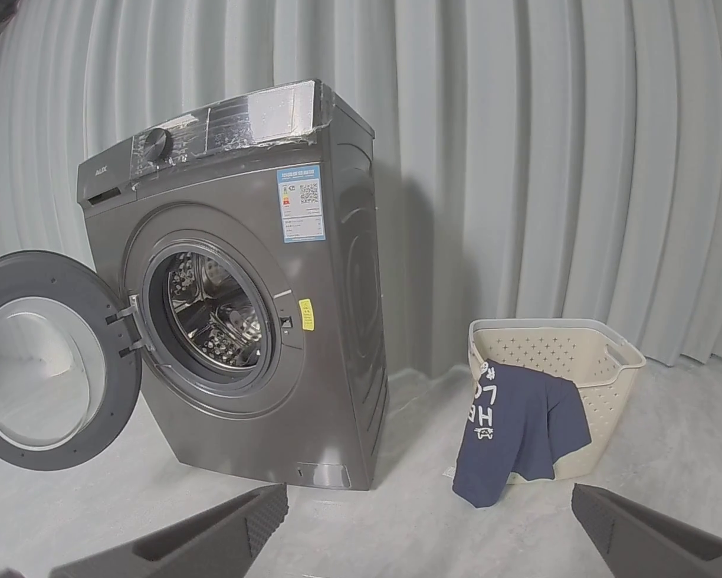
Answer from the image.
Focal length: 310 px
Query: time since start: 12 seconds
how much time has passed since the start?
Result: it's been 12 seconds since the start.
Query: Could you work out the distance between the basket at pixel (585, 355) and pixel (567, 336), in centimeters? Format: JSON
Result: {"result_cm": 8.2}
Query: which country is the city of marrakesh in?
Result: morocco
Query: Which one is farther, camera-wise: pixel (634, 129) or pixel (468, 482)? Format: JSON
Result: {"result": "pixel (634, 129)"}
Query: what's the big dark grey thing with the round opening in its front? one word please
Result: washer
Query: Quick one: depth of pixel (458, 264), in centimeters? Format: JSON
Result: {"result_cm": 102.8}
Query: Guess how far the basket at pixel (585, 355) is from the lens. In centimeters, please. Format: JSON
Result: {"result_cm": 68.8}
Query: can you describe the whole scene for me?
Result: a dark grey front-loading washing machine stands on a pale floor with its round door swung open and an empty-looking drum. to its right is a cream laundry basket with a navy piece of clothing hanging over the edge. pale pleated curtains hang behind them, and the two gripper jaws show at the bottom.
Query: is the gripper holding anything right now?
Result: no, nothing
